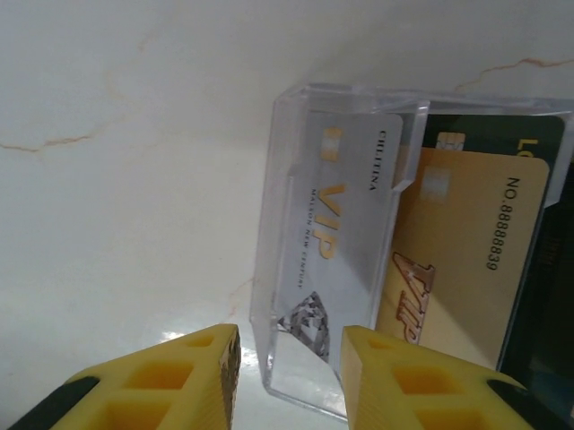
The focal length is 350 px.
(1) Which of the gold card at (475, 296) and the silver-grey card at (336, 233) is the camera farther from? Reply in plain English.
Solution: The silver-grey card, I'd say.
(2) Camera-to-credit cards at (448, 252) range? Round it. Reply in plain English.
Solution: It's about 10 centimetres away.
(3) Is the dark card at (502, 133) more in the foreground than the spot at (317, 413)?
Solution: Yes
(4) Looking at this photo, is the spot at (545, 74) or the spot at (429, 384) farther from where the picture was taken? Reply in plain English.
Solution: The spot at (545, 74).
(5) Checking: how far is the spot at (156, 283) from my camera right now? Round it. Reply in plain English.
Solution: That's 17 centimetres.
